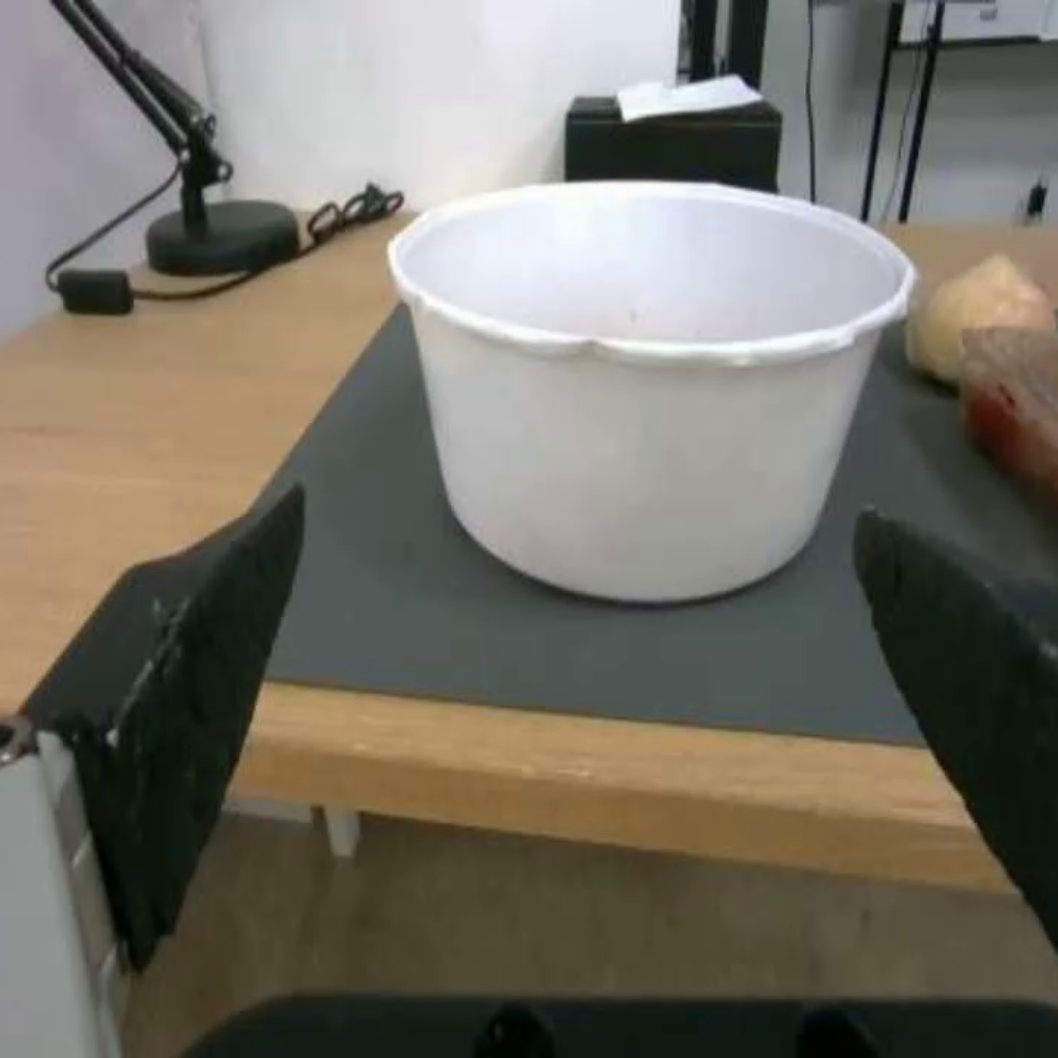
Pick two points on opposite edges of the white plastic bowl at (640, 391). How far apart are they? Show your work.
True size ≈ 16.7 cm
Edges: (428, 391), (858, 391)
Size in the image = 858 − 428 = 430 px
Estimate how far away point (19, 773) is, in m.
0.070
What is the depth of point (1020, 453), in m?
0.351
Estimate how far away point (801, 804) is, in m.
0.228
